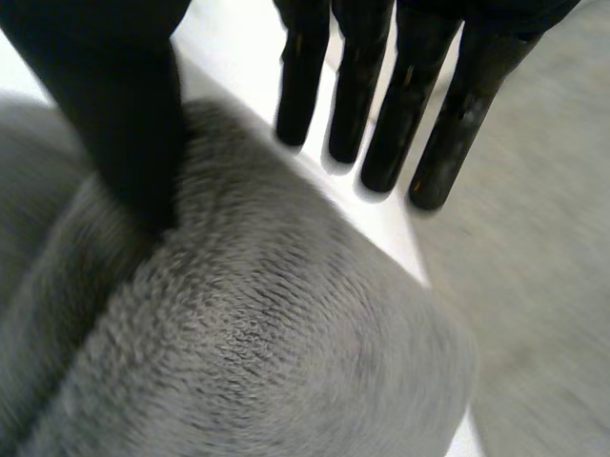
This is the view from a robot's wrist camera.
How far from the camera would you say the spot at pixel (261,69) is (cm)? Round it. 46
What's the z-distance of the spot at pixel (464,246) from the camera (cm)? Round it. 71
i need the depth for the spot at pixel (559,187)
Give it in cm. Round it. 64
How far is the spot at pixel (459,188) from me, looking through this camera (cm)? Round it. 75
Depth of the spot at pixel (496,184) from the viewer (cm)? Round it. 71
